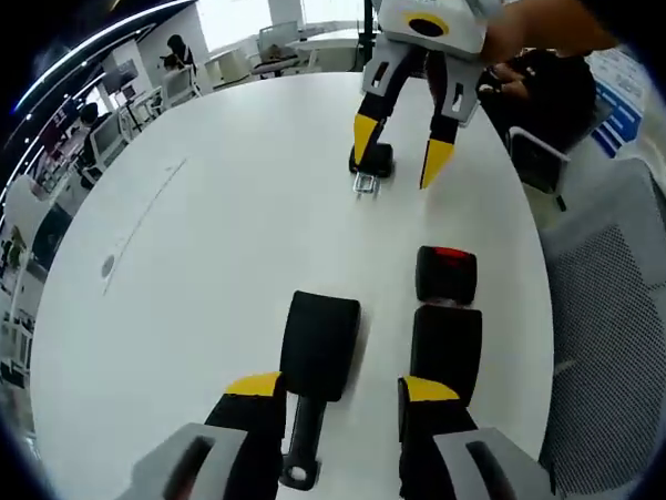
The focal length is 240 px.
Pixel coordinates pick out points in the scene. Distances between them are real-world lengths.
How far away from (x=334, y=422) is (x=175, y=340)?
6.45 inches

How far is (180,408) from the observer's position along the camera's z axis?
5.61 inches

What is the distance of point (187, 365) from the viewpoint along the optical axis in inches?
6.52

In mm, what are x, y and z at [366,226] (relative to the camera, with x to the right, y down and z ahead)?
(32, -23, 227)

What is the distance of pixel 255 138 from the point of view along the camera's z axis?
0.345 m

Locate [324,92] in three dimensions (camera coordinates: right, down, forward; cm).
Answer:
(-2.2, -35.1, 44.0)

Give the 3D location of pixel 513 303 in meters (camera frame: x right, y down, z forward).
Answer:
(0.170, 0.047, 0.171)

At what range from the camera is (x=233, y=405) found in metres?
0.068

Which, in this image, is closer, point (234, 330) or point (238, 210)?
point (234, 330)

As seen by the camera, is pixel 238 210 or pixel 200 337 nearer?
pixel 200 337

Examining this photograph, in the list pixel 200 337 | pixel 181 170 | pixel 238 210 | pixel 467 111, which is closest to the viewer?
pixel 467 111

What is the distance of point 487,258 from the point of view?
198 millimetres

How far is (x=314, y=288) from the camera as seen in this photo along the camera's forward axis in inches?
7.75

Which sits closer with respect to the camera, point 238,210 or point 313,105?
point 238,210

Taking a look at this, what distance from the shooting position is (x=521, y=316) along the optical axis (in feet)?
0.533

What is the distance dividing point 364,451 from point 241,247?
0.214 meters

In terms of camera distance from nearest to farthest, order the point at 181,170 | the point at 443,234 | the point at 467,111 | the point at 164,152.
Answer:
1. the point at 467,111
2. the point at 443,234
3. the point at 181,170
4. the point at 164,152

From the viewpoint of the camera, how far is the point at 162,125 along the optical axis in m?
0.522

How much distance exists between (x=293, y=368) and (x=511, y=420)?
189 millimetres

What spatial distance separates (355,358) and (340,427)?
0.055 metres

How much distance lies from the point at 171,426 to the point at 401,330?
0.752 feet

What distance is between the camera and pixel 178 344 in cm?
17.7

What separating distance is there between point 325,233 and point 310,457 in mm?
195
